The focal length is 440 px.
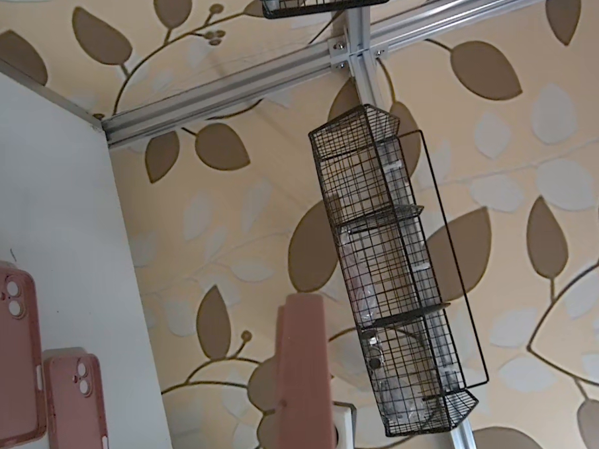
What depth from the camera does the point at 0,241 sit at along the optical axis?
0.429 m

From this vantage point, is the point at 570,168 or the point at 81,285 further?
the point at 570,168

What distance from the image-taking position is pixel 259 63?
27.68 inches

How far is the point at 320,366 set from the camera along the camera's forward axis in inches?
3.22

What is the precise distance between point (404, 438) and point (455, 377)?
118 mm

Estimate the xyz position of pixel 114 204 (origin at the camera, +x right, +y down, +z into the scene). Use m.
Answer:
(-0.270, -0.025, 0.656)

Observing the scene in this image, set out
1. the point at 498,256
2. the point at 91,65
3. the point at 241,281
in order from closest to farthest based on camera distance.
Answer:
the point at 91,65 < the point at 498,256 < the point at 241,281

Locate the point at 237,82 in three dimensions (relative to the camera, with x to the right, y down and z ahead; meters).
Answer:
(-0.097, -0.205, 0.716)

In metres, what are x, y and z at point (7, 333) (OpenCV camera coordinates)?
(-0.266, 0.094, 0.398)

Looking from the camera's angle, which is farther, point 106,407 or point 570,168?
point 570,168

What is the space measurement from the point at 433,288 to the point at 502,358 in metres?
0.139

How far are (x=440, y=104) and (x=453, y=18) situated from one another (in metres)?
0.117

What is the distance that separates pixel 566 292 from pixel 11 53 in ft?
2.527

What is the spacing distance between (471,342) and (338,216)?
25.6cm

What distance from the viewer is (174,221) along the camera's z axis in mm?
736

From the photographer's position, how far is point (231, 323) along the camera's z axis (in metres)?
0.699

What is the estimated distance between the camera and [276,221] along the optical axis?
2.332 ft

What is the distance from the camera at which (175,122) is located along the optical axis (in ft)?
2.438

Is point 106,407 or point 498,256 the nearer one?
point 106,407

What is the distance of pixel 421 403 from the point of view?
48.5 cm

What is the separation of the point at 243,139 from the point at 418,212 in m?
0.304

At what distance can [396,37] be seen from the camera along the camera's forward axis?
0.691m

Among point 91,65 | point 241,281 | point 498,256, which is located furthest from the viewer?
point 241,281
